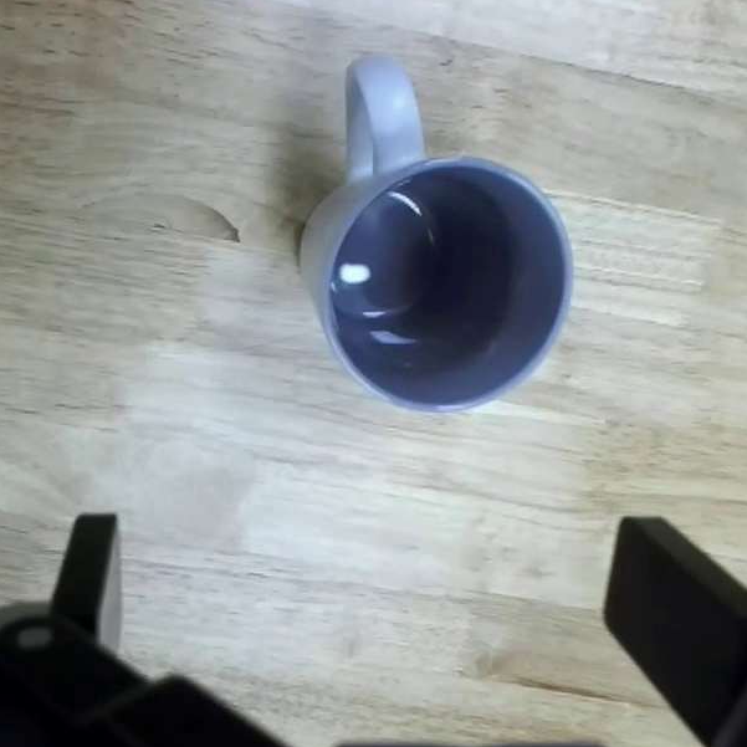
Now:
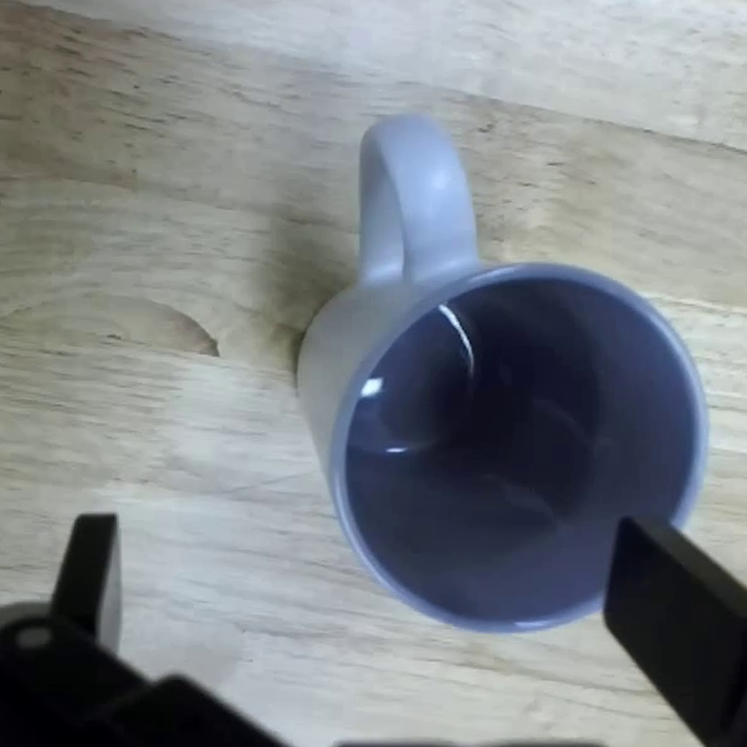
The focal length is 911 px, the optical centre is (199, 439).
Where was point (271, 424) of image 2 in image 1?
[279, 295]
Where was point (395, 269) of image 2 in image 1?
[368, 171]
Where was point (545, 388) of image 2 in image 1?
[480, 259]
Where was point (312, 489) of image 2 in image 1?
[311, 346]
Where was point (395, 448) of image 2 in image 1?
[372, 312]
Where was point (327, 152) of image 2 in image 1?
[323, 81]
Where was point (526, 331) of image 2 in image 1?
[467, 216]
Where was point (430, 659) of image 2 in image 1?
[399, 482]
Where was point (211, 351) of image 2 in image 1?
[234, 237]
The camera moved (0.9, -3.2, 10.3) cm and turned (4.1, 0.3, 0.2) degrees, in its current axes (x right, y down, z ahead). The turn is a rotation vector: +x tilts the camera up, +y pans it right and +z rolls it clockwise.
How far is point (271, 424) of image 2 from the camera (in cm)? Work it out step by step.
In image 1: (279, 295)
Lens distortion: small
Corrected for the turn = (279, 295) rotated by (-4.1, -0.3, -0.2) degrees = (273, 361)
Parallax in y = 361 - 424 = -63 px
Pixels from centre = 361 - 439 = -78 px
Depth = (focal length × move down - pixels from centre × move ahead) / parallax = (911 × (-3.2) - (-78) × 10.3) / (-63) = (-2915.2 - (-803.4)) / (-63) = -2111.8 / (-63) = 33.5 cm
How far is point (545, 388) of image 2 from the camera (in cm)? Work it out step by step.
In image 1: (480, 259)
Lens distortion: small
Corrected for the turn = (480, 259) rotated by (-4.1, -0.3, -0.2) degrees = (471, 325)
Parallax in x = 471 - 545 = -74 px
Pixels from centre = 471 - 199 = 272 px
Depth = (focal length × move right - pixels from centre × move ahead) / parallax = (911 × 0.9 - 272 × 10.3) / (-74) = (819.9 - 2801.6) / (-74) = -1981.7 / (-74) = 26.8 cm
